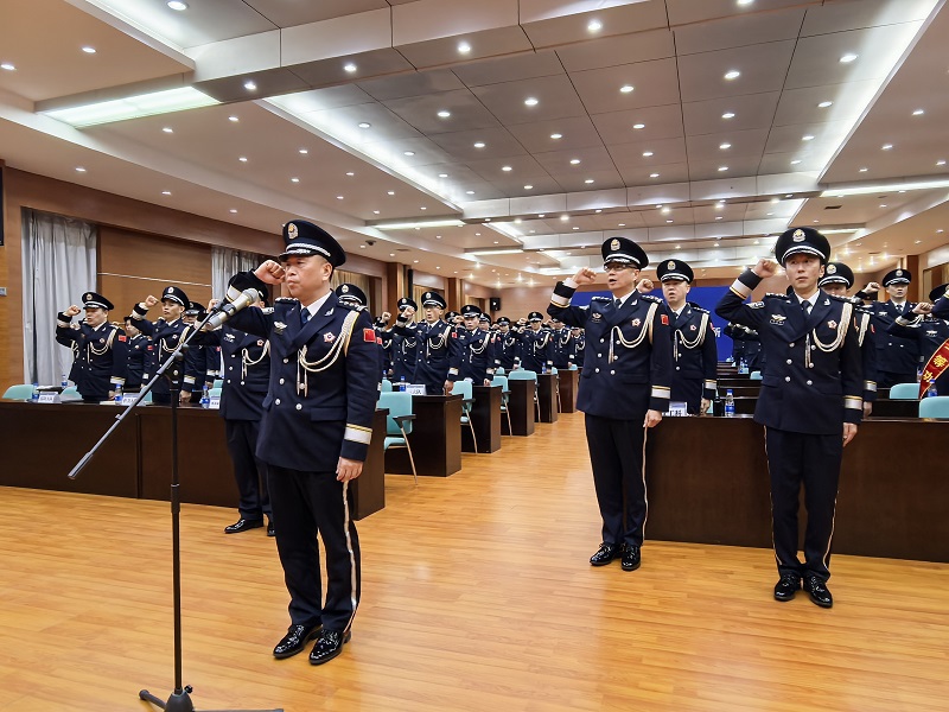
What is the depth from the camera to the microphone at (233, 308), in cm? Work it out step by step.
Edges: (202, 326), (255, 289)
Physical size parallel to the image plane: about 25.4 cm
Apparent size = sqrt((255 - 202)^2 + (326 - 289)^2) = 65 px
Focal length: about 620 px
Distance = focal length * physical size / apparent size = 620 * 25.4 / 65 = 242.3 cm
